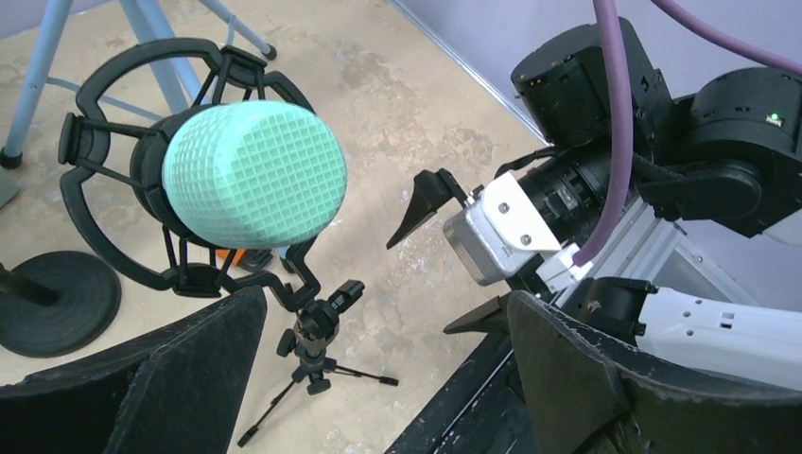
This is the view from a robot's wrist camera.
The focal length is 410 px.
> If this photo were flipped left-to-right, on which side would the teal microphone at (253, 176) appear, right or left?
right
> After flipping this image so top swaps with bottom, is the teal microphone at (253, 176) on the right or left?
left
